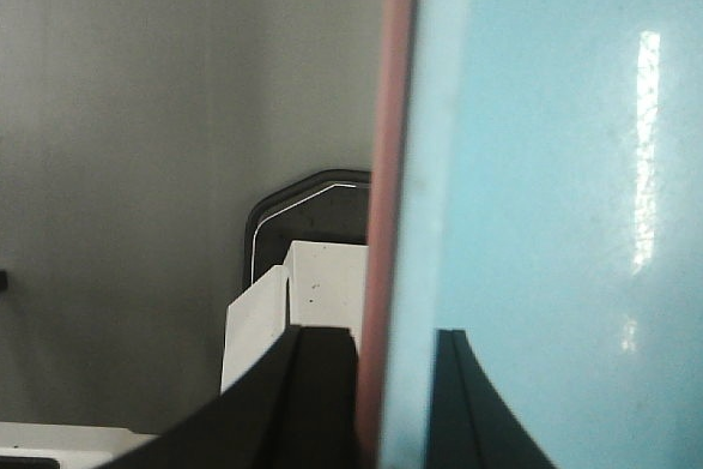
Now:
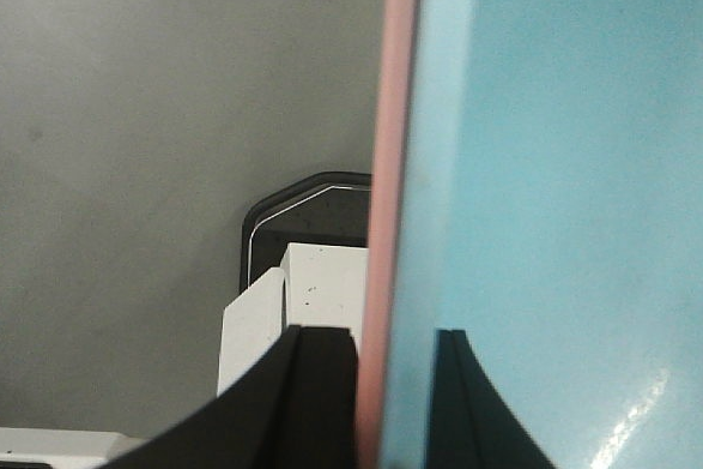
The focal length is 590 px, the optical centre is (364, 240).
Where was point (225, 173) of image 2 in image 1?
[229, 171]
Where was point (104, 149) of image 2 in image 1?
[109, 148]
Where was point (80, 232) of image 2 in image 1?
[86, 230]
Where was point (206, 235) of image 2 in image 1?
[210, 233]
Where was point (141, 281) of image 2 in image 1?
[147, 279]
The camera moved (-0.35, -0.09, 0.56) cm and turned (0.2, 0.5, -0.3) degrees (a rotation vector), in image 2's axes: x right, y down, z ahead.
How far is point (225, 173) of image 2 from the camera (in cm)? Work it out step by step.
Same point in image 1: (229, 171)
Lens distortion: small
With the camera's turn undone = (229, 171) rotated by (-0.2, -0.5, 0.3) degrees = (224, 172)
Shift in x = 224 - 225 = -1 px, too small to triangulate
Depth by eye: about 92.5 cm
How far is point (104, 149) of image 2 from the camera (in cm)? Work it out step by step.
Same point in image 1: (109, 148)
Lens distortion: small
With the camera's turn undone = (109, 148) rotated by (-0.2, -0.5, 0.3) degrees = (103, 148)
Shift in x = 103 - 104 = -1 px, too small to triangulate
Depth by eye: about 93.8 cm
